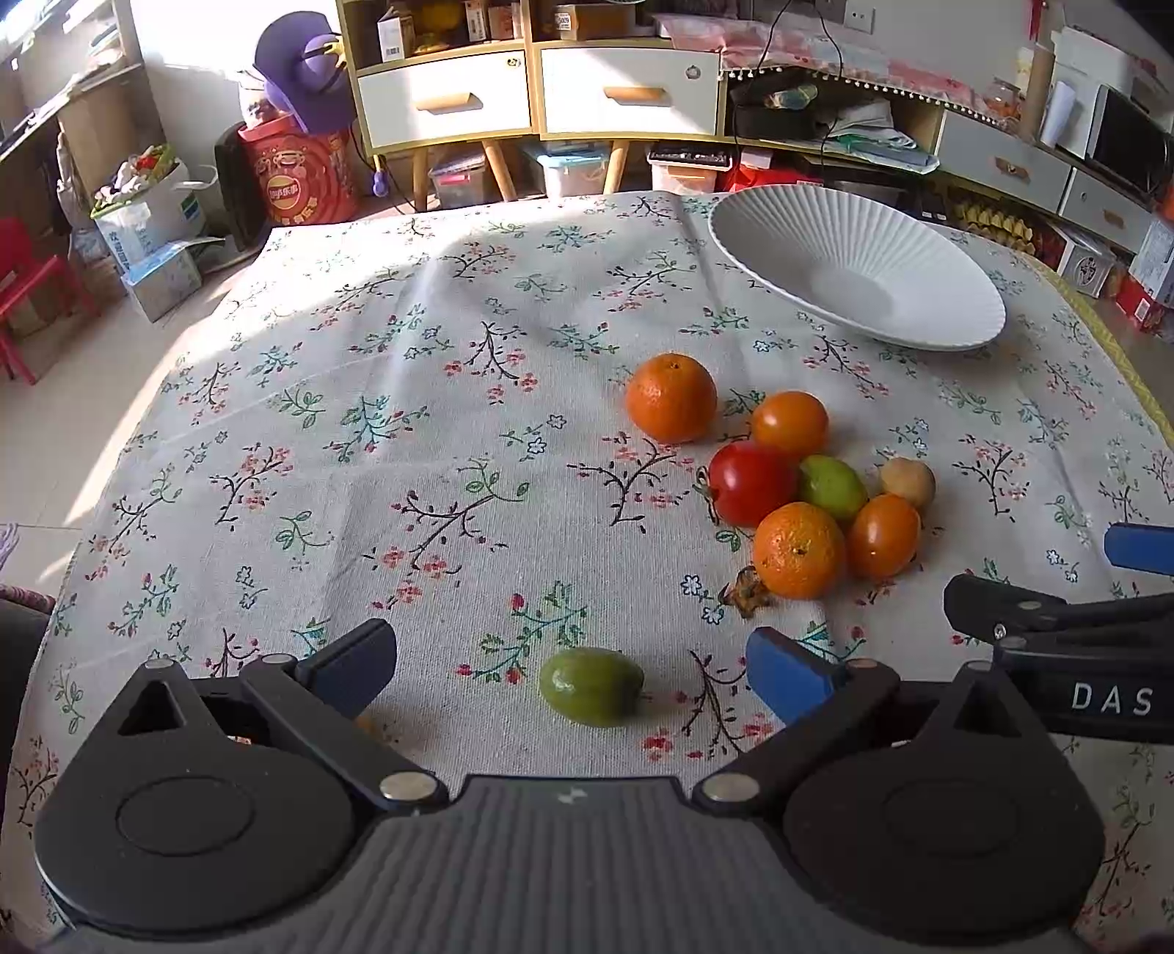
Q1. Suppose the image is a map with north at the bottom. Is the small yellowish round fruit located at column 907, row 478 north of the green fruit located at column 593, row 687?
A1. no

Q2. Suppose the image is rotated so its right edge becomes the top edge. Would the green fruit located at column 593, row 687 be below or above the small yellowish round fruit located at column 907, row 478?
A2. below

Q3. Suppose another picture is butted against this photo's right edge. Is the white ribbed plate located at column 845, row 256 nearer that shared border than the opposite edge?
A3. yes

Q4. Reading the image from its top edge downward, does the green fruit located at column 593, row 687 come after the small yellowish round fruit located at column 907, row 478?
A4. yes

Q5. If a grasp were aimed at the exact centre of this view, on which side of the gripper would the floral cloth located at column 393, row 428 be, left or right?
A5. left

